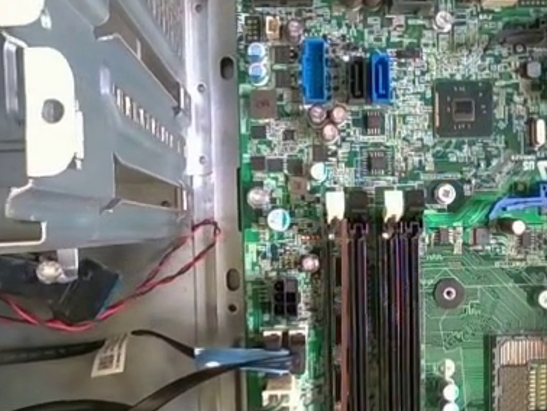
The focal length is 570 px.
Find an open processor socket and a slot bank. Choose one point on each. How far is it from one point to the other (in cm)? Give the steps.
Open processor socket: pixel (544, 388), depth: about 22.8 cm
Slot bank: pixel (374, 316), depth: about 22.0 cm
Difference across the image: about 7.6 cm
Depth difference = 22.8 - 22.0 = 0.8 cm
Distance = sqrt(difference across the image^2 + depth difference^2) = sqrt(7.6^2 + 0.8^2) = 7.6 cm
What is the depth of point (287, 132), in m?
0.22
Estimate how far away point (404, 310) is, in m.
0.22
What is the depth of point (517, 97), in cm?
22.2
